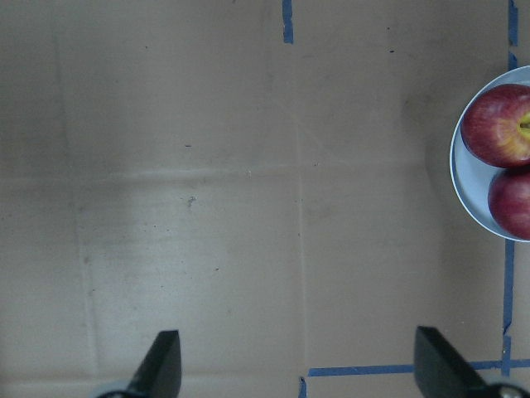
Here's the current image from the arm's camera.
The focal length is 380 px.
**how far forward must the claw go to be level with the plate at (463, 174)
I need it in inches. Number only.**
9.8

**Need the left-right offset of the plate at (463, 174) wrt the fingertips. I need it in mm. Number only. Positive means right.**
+195

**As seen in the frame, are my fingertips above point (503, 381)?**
yes

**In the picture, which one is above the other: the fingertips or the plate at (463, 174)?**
the plate at (463, 174)

